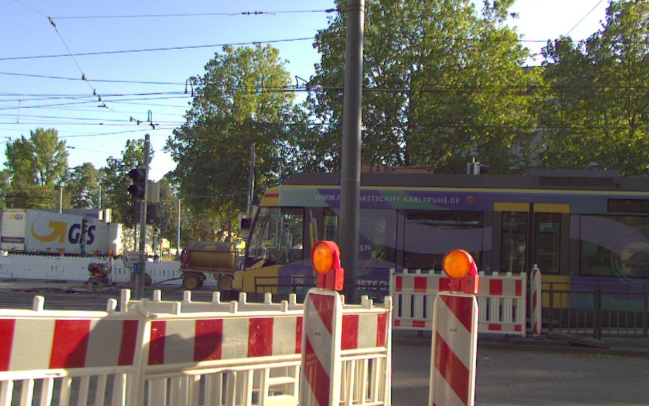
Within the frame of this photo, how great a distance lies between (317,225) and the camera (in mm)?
12763

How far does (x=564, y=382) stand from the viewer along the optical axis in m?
7.20

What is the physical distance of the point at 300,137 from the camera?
34.7 meters

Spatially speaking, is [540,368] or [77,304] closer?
[540,368]

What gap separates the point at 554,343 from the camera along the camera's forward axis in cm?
948

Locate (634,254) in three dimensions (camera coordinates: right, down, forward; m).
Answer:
(6.30, 1.06, 12.71)

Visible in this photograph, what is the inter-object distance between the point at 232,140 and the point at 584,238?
116ft

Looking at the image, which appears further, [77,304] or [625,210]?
[77,304]

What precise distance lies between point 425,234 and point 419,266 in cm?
69

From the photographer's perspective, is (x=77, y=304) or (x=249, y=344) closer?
(x=249, y=344)

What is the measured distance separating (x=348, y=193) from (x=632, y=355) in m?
5.05

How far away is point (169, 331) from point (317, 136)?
3170cm

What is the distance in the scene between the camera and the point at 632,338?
1017 cm

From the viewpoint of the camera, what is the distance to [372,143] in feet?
106

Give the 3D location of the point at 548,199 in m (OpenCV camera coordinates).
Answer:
(4.65, -0.03, 12.88)

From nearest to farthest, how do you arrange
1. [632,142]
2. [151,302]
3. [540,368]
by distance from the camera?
[540,368]
[151,302]
[632,142]

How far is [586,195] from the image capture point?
1292 cm

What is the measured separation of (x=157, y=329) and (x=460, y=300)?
7.06 feet

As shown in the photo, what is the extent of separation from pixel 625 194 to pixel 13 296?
51.6ft

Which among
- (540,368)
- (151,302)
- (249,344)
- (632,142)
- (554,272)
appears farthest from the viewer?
(632,142)

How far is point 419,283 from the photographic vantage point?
9786 millimetres

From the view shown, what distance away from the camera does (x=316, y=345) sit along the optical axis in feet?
11.7

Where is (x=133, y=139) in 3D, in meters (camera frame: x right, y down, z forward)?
(-12.33, -3.99, 36.33)
